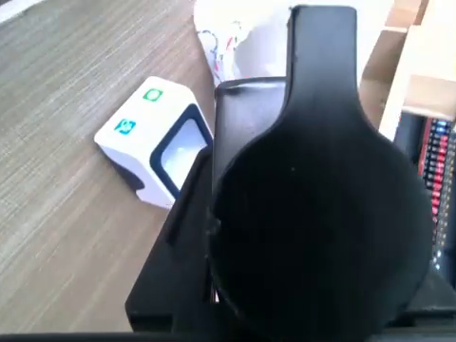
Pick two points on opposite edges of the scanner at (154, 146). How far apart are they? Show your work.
Real size ~ 9.7 cm
Endpoints: (130, 172), (196, 102)
Size in the image = sqrt((196 - 130)**2 + (172 - 102)**2) = 96 px
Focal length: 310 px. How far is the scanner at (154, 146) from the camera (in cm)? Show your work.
Depth = focal length * real size / size in the image = 310 * 9.7 / 96 = 31.3 cm
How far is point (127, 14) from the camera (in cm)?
28.7
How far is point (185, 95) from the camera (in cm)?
31.1
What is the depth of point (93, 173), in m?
0.308
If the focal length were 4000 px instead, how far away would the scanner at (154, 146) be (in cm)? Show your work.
Depth = focal length * real size / size in the image = 4000 * 9.7 / 96 = 404.2 cm
